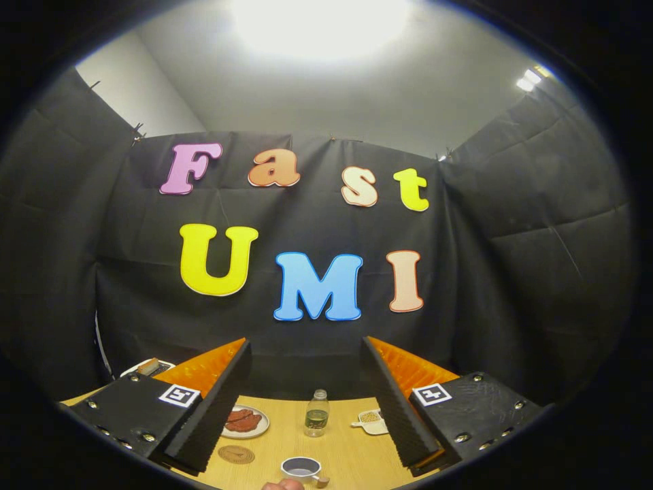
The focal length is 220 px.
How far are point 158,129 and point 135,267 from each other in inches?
55.48

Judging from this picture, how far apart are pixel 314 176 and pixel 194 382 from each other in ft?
3.196

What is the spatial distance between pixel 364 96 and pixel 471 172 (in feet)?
4.676

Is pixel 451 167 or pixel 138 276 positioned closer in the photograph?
pixel 138 276

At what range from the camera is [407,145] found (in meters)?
2.129

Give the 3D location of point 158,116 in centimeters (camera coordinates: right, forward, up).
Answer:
(-132.9, 110.9, 123.5)

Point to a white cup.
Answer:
(301, 469)

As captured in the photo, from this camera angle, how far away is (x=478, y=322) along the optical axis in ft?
2.420

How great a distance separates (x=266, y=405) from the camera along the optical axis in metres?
0.574

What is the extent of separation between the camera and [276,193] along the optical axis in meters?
0.890

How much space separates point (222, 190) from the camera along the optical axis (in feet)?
2.774

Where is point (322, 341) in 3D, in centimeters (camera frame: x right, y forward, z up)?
(-0.9, 76.2, -41.5)

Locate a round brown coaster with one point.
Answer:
[237,454]

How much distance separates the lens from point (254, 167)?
90.8 centimetres

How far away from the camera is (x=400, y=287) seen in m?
0.873

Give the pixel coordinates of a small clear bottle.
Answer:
[316,414]

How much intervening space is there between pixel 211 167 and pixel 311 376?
1.101 meters

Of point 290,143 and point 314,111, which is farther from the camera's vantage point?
point 314,111

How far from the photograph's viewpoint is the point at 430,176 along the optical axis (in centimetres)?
107.8

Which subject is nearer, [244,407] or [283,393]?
[244,407]

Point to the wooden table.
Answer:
(345, 448)
